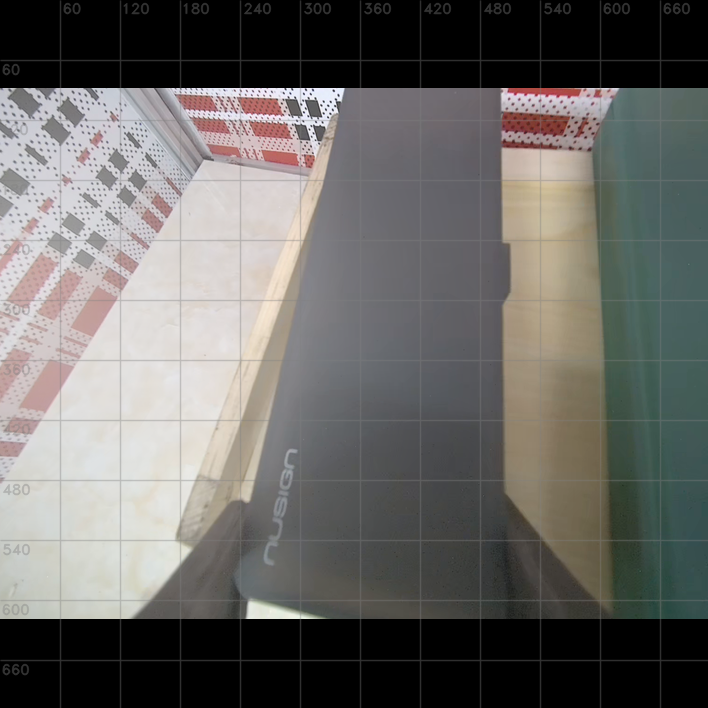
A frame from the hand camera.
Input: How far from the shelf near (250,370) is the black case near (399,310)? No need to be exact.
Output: Approx. 67 mm.
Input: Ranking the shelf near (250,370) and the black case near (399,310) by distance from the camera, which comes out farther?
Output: The shelf.
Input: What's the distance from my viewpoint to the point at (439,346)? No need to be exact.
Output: Approx. 96 mm.
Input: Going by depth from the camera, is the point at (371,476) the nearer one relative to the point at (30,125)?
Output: Yes.
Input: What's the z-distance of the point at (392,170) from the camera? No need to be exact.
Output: Approx. 124 mm.
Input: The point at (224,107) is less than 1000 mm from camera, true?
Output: Yes.
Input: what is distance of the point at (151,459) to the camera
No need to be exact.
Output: Approx. 374 mm.
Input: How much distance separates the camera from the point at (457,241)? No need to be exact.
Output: Approx. 109 mm.
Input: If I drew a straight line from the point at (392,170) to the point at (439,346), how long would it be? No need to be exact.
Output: Approx. 74 mm.
